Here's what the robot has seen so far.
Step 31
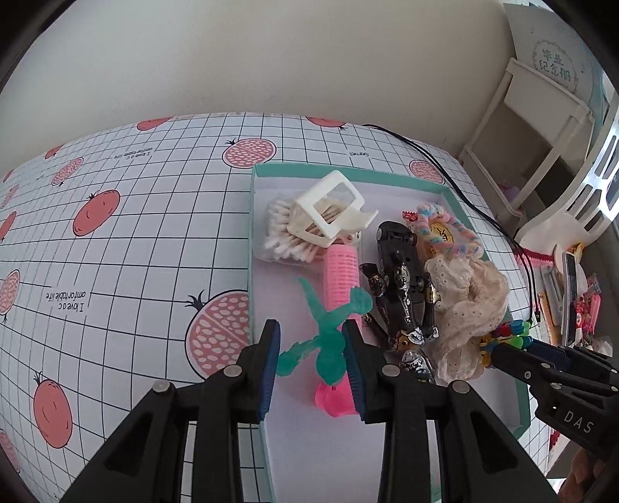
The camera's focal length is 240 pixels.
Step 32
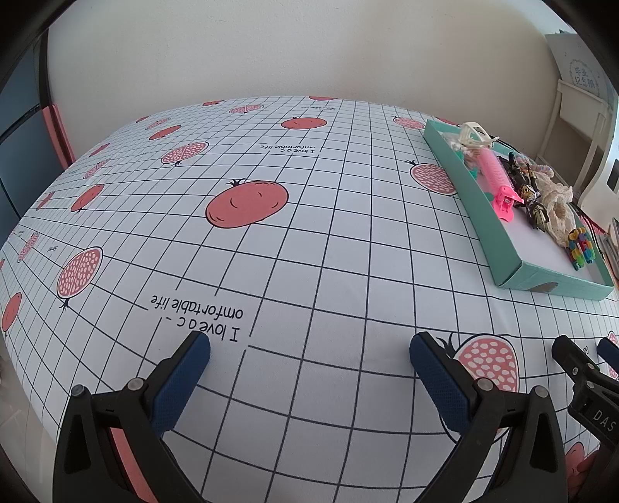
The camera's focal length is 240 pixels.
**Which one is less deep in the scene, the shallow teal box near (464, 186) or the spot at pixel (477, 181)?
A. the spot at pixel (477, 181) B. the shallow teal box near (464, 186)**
B

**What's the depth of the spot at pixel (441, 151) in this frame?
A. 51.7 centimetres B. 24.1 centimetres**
B

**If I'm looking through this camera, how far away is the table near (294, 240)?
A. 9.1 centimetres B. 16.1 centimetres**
B

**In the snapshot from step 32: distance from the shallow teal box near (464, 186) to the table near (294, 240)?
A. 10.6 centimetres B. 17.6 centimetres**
B

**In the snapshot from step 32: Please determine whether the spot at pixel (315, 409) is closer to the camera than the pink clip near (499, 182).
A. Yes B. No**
A

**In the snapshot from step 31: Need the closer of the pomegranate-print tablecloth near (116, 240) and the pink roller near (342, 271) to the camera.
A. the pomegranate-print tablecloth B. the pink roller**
B

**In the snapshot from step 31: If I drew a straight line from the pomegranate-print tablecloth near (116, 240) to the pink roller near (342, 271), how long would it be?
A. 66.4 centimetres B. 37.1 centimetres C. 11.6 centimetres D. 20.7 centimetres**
D

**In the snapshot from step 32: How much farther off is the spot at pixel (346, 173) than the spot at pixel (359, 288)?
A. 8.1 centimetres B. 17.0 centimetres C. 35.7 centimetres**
A

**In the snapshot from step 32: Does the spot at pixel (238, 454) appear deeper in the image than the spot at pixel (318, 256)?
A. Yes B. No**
B

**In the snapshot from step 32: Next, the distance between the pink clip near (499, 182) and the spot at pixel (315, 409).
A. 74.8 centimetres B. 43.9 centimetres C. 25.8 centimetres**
C

